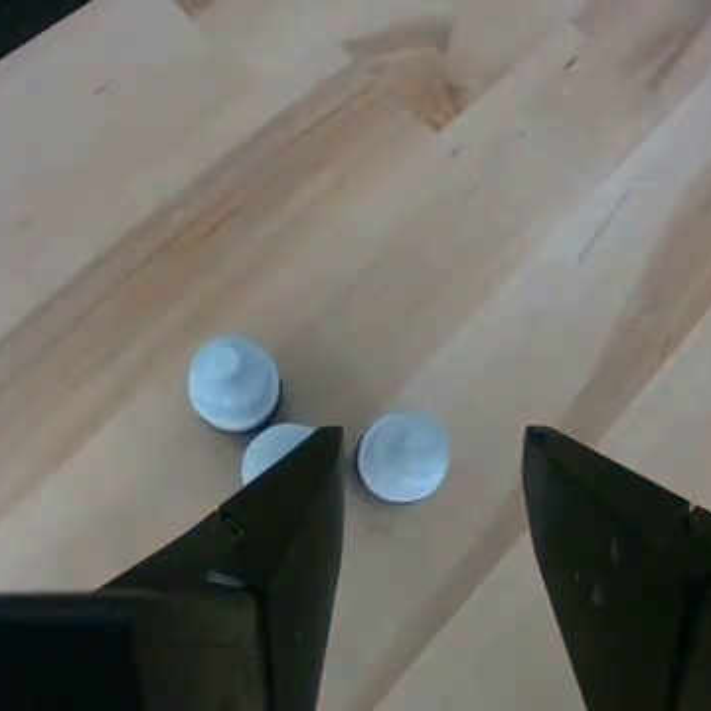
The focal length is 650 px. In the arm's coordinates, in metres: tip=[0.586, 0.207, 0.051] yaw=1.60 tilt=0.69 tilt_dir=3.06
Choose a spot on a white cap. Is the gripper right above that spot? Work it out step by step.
White cap: at (403, 447)
Spot straight below the gripper: (435, 473)
Gap right in the picture ≈ -0.006 m
Gap up in the picture ≈ 0.004 m
Picture right, in the arm's axes = (cos(yaw), sin(yaw)) = (cos(1.60), sin(1.60)) = (-0.029, 1.000)
Picture up, in the arm's axes = (-sin(yaw), cos(yaw)) = (-1.000, -0.029)
Move = gap right * picture right + gap up * picture up = -0.006 * (-0.029, 1.000) + 0.004 * (-1.000, -0.029) = (-0.004, -0.006) m
New position = tip + move = (0.586, 0.207) + (-0.004, -0.006) = (0.582, 0.201) m
Distance to move = sqrt((-0.004)^2 + (-0.006)^2) = 0.007 m
Lined up (within 0.02 m)? 0.007 < 0.02, so yes
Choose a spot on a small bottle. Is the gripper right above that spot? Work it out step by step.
Small bottle: at (277, 435)
Spot straight below the gripper: (435, 473)
Gap right in the picture ≈ -0.030 m
Gap up in the picture ≈ 0.007 m
Picture right, in the arm's axes = (cos(yaw), sin(yaw)) = (cos(1.60), sin(1.60)) = (-0.029, 1.000)
Picture up, in the arm's axes = (-sin(yaw), cos(yaw)) = (-1.000, -0.029)
Move = gap right * picture right + gap up * picture up = -0.030 * (-0.029, 1.000) + 0.007 * (-1.000, -0.029) = (-0.006, -0.030) m
New position = tip + move = (0.586, 0.207) + (-0.006, -0.030) = (0.580, 0.177) m
Distance to move = sqrt((-0.006)^2 + (-0.030)^2) = 0.031 m
Lined up (within 0.02 m)? 0.031 >= 0.02, so no
